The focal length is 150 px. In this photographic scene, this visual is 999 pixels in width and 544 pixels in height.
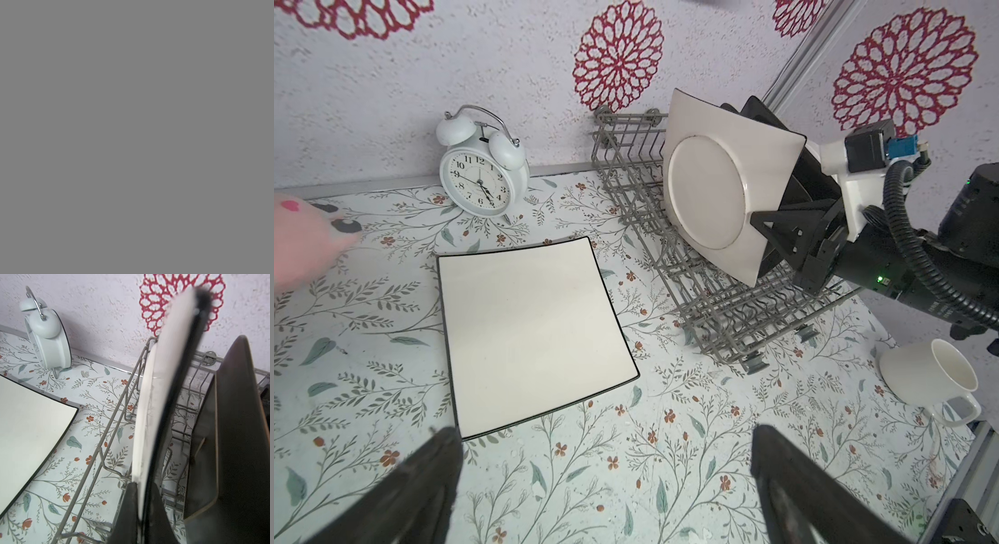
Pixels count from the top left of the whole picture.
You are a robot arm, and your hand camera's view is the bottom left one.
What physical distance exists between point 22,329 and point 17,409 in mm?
308

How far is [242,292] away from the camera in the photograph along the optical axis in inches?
10.35

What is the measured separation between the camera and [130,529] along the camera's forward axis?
6.2 centimetres

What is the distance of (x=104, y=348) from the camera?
44.1 cm

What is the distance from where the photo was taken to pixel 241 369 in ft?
0.427

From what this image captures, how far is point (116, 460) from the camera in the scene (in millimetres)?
282

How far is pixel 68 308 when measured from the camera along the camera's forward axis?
38.8 centimetres

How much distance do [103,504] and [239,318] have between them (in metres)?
0.412

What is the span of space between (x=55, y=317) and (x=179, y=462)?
1.147 feet

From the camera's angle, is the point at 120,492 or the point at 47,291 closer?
the point at 120,492

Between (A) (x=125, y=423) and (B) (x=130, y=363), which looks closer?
(A) (x=125, y=423)

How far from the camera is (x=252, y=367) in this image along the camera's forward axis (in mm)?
123

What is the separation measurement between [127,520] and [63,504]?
223mm

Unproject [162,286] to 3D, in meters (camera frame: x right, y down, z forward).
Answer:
(0.057, -0.231, 0.295)

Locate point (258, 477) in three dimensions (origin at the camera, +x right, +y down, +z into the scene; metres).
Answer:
(0.068, 0.035, 0.080)

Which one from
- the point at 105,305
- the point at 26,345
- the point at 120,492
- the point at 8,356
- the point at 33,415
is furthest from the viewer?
the point at 26,345

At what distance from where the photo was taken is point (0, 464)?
0.852ft
